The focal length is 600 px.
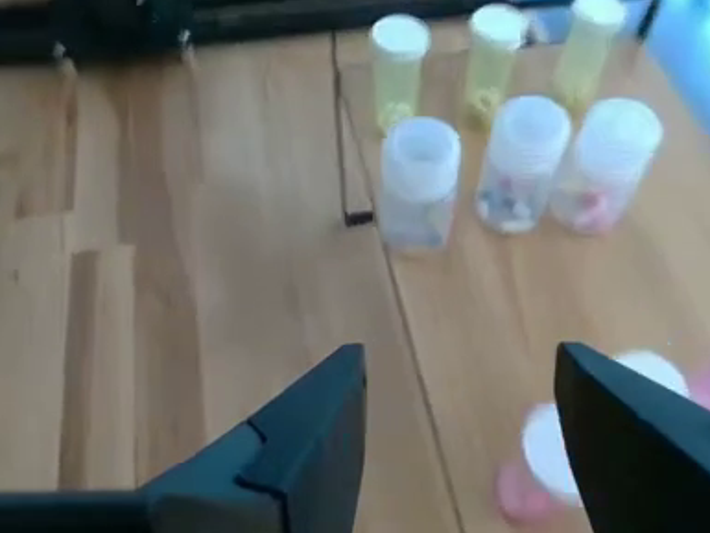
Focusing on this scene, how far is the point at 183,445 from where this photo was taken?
385mm

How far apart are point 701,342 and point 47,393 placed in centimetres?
44.6

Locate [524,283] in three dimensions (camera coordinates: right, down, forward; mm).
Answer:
(129, 13, 443)

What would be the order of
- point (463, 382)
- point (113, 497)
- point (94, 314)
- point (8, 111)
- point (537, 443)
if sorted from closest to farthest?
point (113, 497) < point (537, 443) < point (463, 382) < point (94, 314) < point (8, 111)

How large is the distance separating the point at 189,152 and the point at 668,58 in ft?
6.295

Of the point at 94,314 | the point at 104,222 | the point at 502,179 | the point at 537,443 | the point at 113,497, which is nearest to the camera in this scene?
the point at 113,497

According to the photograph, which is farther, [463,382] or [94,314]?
[94,314]

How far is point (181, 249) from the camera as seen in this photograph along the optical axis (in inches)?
18.27

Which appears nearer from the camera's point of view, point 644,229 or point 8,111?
point 644,229

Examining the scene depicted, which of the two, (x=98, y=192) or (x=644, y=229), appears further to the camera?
(x=98, y=192)

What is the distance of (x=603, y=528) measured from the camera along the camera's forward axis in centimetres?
8.3

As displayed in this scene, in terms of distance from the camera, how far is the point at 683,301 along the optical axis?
1.380ft

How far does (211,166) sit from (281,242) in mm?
99

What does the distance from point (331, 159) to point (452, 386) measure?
0.729 ft

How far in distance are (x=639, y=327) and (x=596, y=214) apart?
8.7 cm

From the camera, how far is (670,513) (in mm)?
65

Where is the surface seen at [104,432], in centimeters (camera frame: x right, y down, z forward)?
(-15.6, 10.4, 39.1)

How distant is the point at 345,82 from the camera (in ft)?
1.844

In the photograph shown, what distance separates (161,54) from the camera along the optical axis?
0.585m

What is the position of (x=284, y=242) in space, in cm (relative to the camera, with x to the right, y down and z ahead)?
(-5.2, -1.8, 46.7)

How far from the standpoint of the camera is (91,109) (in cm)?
54.6

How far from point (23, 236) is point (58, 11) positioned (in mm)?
230

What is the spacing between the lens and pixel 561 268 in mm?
447
